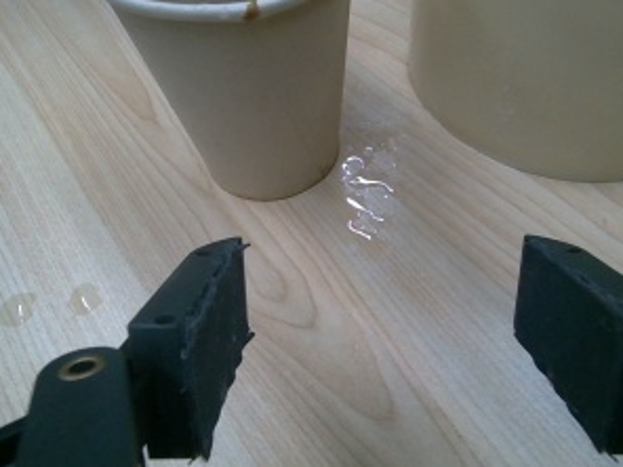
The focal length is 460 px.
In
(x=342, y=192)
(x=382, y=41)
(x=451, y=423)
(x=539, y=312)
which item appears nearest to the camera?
(x=539, y=312)

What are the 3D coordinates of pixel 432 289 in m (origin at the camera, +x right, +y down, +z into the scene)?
(0.040, 0.018, 0.149)

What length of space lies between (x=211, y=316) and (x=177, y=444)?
19mm

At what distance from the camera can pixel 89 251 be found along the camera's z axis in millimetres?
168

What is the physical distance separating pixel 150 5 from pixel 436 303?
0.374 feet

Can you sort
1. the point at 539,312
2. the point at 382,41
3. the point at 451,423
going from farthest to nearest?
the point at 382,41
the point at 451,423
the point at 539,312

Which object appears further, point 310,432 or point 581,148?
point 581,148

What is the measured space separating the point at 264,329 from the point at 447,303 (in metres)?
0.059

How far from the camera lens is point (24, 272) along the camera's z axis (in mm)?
166

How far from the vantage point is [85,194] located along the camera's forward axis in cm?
18.3

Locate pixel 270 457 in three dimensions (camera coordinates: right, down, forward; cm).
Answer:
(-1.1, 6.2, 12.6)

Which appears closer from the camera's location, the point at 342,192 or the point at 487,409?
the point at 487,409

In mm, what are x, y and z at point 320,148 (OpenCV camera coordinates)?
(4, -30, 161)

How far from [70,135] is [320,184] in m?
0.111

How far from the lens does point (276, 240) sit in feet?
0.539

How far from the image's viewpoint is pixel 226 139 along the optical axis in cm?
14.3

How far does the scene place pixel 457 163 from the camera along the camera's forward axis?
0.176 meters

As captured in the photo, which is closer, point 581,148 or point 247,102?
point 247,102

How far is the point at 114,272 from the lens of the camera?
0.534 ft

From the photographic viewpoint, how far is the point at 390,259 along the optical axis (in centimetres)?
15.6

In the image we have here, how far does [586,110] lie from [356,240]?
3.38 inches

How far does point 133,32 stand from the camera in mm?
115
